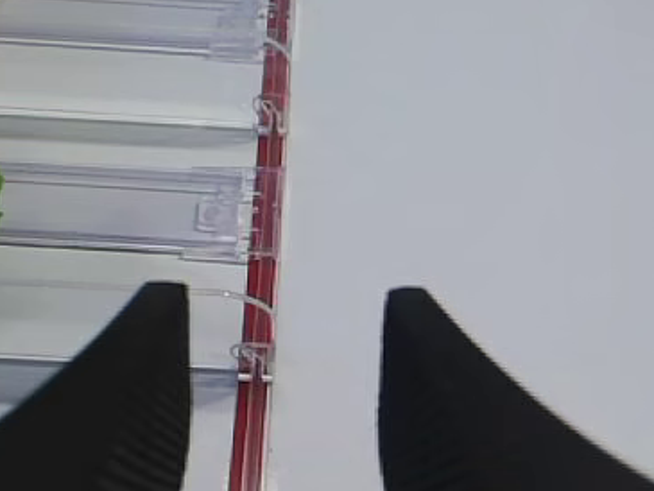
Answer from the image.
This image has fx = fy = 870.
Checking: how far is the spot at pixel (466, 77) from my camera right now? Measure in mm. 388mm from the camera.
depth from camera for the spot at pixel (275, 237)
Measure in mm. That's 335mm.
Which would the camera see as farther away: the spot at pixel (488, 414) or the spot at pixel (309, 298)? It would be the spot at pixel (309, 298).
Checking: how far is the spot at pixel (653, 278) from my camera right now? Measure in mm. It's 344mm away.
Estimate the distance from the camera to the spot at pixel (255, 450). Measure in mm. Estimated at 297mm.
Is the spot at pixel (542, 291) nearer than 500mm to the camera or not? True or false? true
